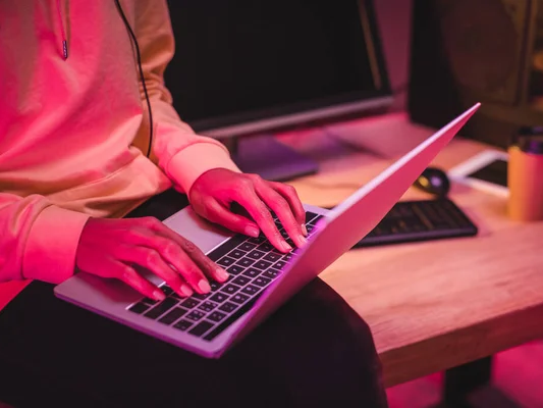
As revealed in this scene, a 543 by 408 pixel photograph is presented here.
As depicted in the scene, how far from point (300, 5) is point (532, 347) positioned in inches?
37.1

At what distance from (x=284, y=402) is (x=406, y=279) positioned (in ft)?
1.15

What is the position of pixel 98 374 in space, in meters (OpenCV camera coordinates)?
(-0.15, 0.15, 0.56)

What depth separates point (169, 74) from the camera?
1098mm

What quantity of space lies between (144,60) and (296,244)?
0.42 metres

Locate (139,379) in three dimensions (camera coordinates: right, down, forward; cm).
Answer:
(-11, 15, 54)

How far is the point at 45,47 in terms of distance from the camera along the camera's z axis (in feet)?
2.51

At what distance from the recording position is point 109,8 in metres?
0.82

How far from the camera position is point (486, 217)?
39.5 inches

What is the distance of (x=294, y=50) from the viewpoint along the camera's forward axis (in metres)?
1.19

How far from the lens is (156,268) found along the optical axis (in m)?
0.62

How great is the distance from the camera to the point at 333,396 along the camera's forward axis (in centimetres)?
55

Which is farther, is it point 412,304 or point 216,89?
point 216,89

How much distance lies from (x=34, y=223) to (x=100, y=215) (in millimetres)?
138

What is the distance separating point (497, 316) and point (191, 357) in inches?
15.5

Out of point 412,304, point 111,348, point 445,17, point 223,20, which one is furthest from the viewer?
point 445,17

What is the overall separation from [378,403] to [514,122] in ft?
2.77

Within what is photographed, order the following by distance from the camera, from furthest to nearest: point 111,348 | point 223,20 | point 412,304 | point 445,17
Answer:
point 445,17
point 223,20
point 412,304
point 111,348

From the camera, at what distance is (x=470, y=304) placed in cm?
78

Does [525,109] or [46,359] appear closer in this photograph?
[46,359]

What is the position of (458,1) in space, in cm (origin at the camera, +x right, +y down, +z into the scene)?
(38, -41, 129)

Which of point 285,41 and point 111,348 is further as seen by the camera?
point 285,41

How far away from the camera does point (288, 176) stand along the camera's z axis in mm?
1159
